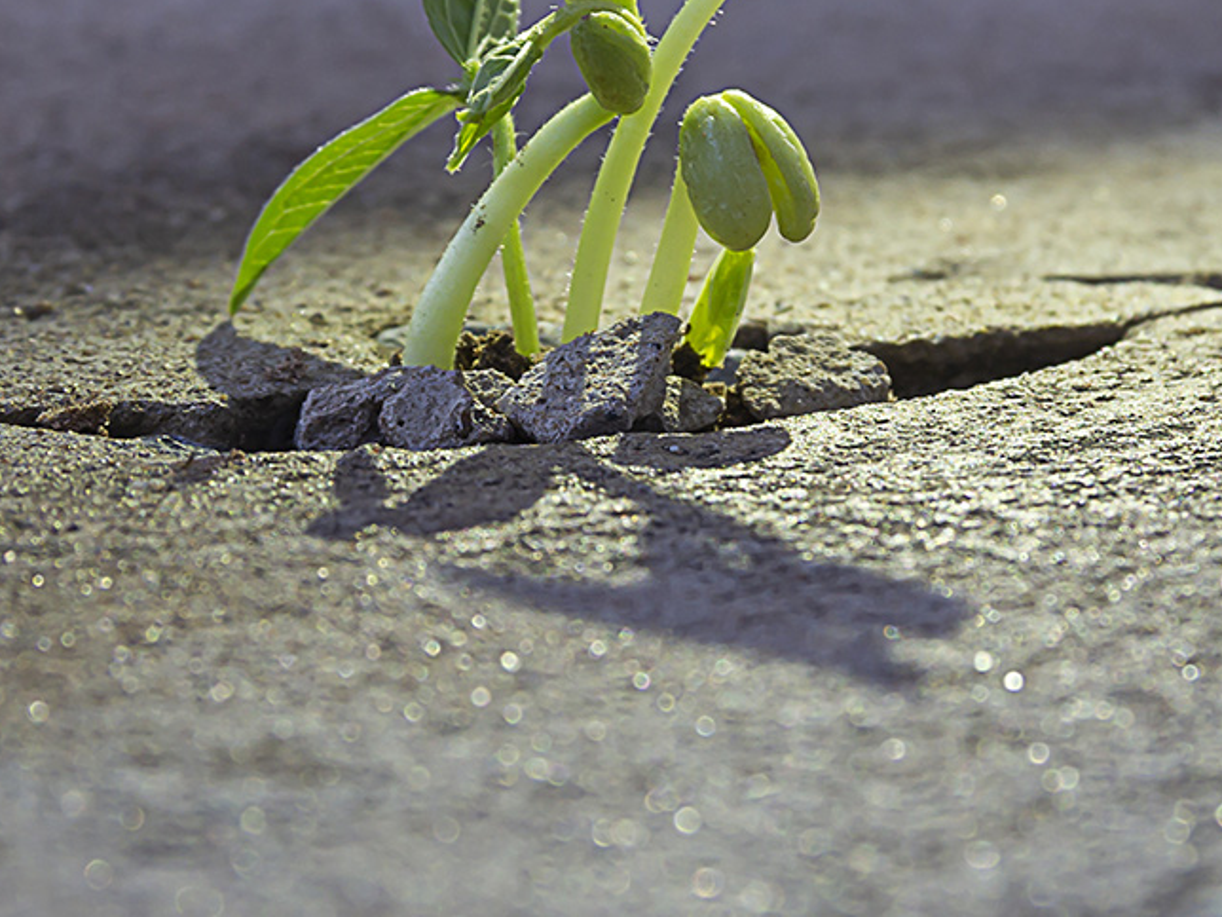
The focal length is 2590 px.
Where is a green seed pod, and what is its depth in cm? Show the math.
Location: (723, 173)
Opposite edges: (703, 97), (746, 251)
Span in pixels = √((746 − 703)² + (251 − 97)²) = 160 px
True span ≈ 1.3 cm
Depth = focal length × true span / span in pixels = 2590 × 1.3 / 160 = 21.0 cm
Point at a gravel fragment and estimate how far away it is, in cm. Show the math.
Location: (596, 382)
Opposite edges: (515, 424), (680, 329)
Span in pixels = √((680 − 515)² + (424 − 329)²) = 190 px
True span ≈ 1.6 cm
Depth = focal length × true span / span in pixels = 2590 × 1.6 / 190 = 21.8 cm
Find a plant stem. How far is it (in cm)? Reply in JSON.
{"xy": [684, 46], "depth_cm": 21.6}
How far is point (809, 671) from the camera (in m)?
0.18
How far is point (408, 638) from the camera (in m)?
0.18
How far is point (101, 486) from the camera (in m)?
0.20
